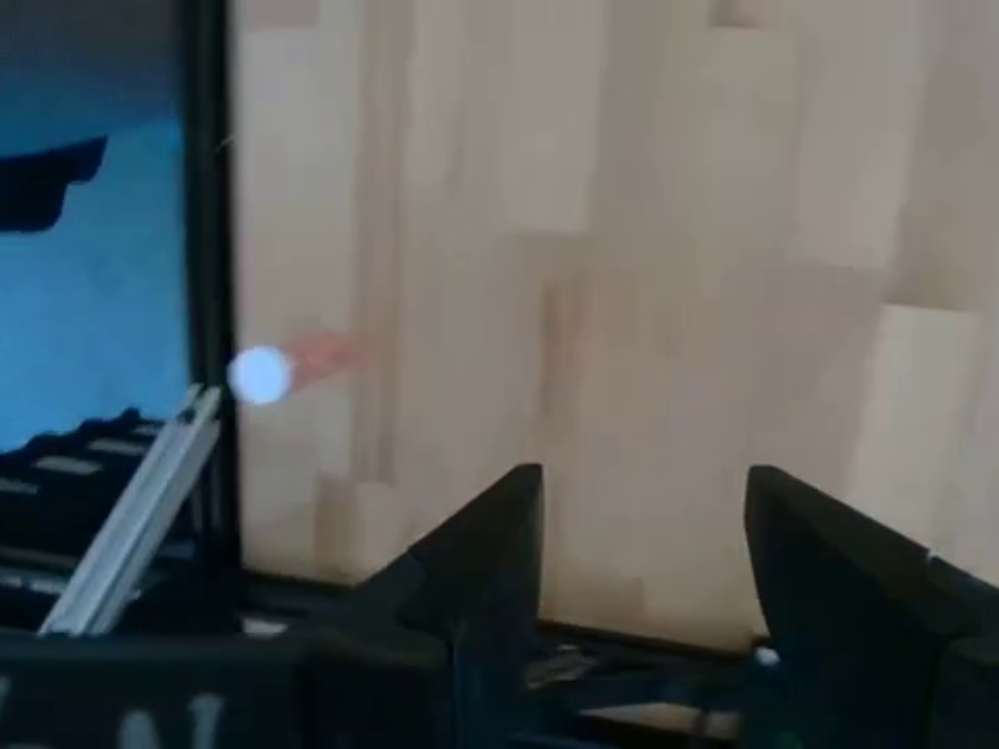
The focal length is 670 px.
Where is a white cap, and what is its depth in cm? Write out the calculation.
Position in the image: (261, 373)
Edge pixels: (227, 375), (292, 375)
Apparent size = 292 - 227 = 65 px
True size: about 3.1 cm
Distance from the camera = focal length * true size / apparent size = 670 * 3.1 / 65 = 32.0 cm
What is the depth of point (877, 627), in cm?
6.9
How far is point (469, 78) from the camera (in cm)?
32.0
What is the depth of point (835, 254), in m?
0.309
